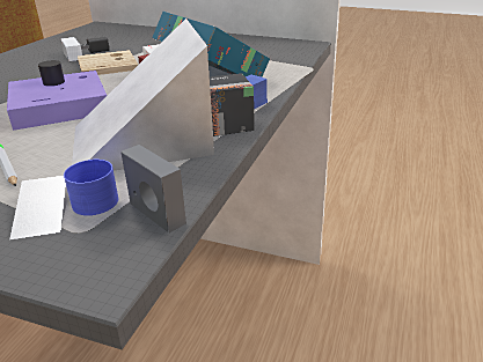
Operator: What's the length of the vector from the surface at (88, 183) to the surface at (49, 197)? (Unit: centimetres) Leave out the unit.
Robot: 6.0
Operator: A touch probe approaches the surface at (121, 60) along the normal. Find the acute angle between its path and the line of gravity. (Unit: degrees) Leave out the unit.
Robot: 2
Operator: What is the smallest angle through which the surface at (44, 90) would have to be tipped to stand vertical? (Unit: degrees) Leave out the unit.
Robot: 87
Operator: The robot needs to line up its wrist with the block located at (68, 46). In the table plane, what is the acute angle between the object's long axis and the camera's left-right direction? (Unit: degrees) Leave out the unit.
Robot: 63
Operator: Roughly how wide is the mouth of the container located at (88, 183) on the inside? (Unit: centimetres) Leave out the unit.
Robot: 4.4
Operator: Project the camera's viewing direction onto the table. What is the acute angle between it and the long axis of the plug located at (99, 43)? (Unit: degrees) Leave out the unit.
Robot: 62
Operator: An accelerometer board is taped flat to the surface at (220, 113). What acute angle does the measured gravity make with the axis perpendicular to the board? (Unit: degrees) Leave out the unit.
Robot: 90
